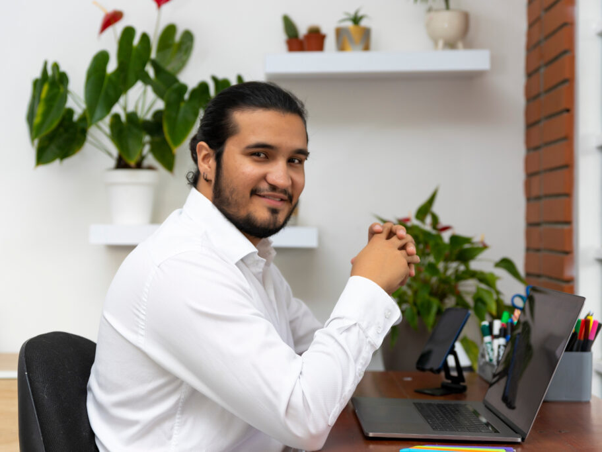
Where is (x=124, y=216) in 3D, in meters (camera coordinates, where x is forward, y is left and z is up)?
(2.35, 0.62, 0.03)

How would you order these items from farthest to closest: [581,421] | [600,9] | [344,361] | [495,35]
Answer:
[495,35] > [600,9] > [581,421] > [344,361]

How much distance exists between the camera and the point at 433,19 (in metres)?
2.33

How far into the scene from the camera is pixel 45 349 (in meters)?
1.18

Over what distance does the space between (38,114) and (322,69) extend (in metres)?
0.96

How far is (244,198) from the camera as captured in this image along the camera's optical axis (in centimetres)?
130

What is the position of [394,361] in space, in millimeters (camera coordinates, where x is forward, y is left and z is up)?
(2209, -310, -448)

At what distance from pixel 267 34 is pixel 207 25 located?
23 cm

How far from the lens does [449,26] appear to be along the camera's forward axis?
2.31m

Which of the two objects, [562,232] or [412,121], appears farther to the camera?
[412,121]

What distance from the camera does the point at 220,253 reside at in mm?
1230

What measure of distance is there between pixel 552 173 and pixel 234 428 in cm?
148

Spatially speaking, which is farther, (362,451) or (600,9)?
(600,9)

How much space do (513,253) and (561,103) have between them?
0.62 m

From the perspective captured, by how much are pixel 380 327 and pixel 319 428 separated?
8.3 inches

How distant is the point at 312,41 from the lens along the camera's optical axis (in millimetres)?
2349

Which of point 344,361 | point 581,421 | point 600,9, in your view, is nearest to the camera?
point 344,361

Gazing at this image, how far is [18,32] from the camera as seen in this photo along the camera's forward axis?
98.8 inches

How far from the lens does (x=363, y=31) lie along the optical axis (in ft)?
7.62

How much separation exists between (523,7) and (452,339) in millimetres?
1468

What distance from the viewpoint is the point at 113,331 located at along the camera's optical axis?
3.89 ft

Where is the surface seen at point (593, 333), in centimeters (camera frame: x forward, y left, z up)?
(144, -63, -23)
